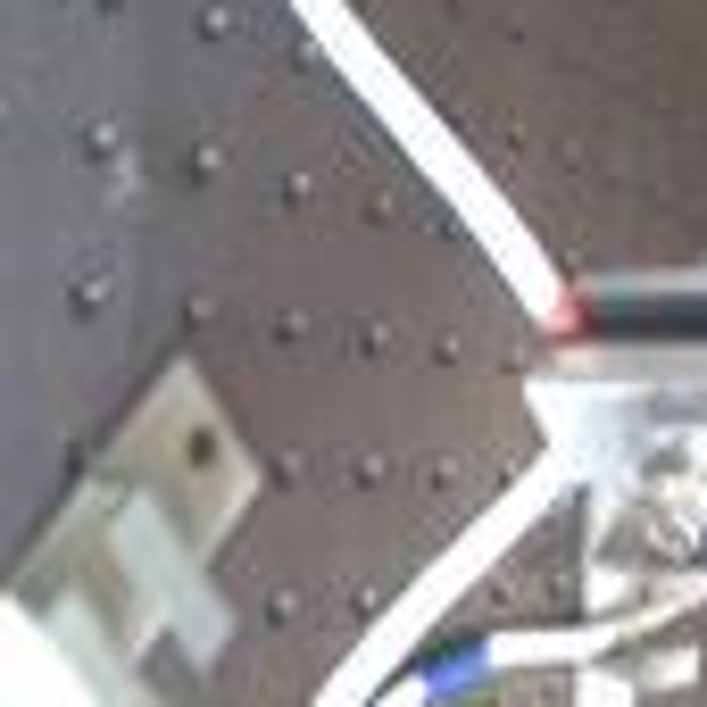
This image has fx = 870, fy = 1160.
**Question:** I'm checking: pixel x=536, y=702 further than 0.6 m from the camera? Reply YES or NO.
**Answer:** NO

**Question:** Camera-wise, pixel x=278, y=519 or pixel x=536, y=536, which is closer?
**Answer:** Pixel x=278, y=519

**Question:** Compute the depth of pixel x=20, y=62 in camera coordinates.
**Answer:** 0.164 m

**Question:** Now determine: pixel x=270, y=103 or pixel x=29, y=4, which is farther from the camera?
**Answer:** Pixel x=270, y=103

